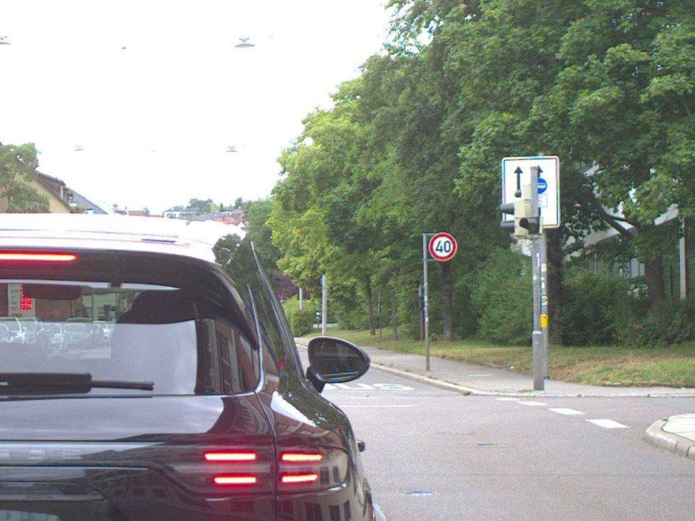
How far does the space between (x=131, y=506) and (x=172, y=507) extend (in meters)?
0.16

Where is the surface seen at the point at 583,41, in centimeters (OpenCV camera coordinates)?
(434, -401, 4364)

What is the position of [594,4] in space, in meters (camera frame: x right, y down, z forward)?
(4.58, -4.73, 43.99)

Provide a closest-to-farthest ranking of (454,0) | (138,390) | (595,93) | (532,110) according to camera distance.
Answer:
(138,390)
(595,93)
(532,110)
(454,0)

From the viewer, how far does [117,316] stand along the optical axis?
209 inches

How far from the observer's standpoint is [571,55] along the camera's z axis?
44.1m

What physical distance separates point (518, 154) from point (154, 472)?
38785 mm

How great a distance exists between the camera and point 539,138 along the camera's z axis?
4420cm

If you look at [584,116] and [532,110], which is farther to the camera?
[532,110]

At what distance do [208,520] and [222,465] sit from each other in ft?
0.43

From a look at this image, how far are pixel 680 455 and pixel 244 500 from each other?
1527 centimetres

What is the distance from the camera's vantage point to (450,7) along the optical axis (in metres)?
51.1

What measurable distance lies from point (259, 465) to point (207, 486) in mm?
129

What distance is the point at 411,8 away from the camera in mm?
52686

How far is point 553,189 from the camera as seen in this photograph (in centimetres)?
3625

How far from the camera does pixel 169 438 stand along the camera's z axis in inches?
209

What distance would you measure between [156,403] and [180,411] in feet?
0.53

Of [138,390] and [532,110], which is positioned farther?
[532,110]

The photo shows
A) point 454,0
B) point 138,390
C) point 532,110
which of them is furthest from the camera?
point 454,0

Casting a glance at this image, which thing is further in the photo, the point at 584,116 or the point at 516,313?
the point at 516,313

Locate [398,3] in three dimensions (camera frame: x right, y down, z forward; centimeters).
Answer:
(138, -687, 6338)

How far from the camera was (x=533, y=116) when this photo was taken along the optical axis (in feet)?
144

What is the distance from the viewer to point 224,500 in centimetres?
540
